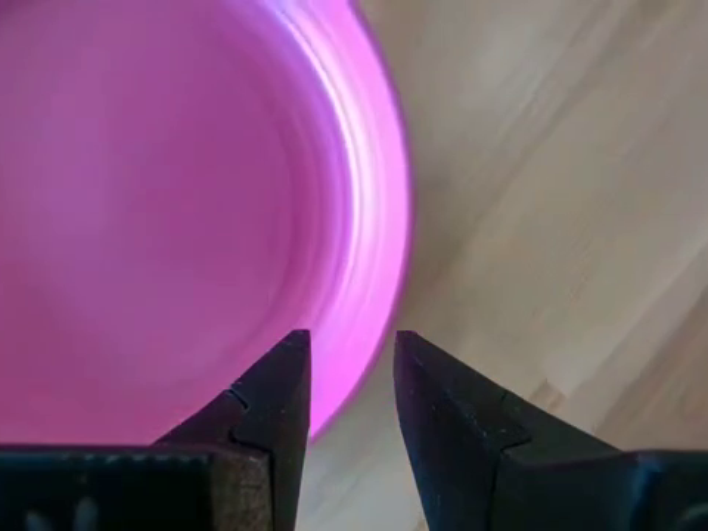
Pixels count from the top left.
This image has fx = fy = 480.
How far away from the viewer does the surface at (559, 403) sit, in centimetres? 17.5 centimetres
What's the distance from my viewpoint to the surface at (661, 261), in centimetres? 17.1 centimetres
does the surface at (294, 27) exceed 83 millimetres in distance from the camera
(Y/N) Y
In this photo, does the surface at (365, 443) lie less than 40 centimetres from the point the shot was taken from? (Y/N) Y
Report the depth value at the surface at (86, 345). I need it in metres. 0.154 metres
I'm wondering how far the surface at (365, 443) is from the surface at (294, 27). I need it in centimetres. 14.0 centimetres
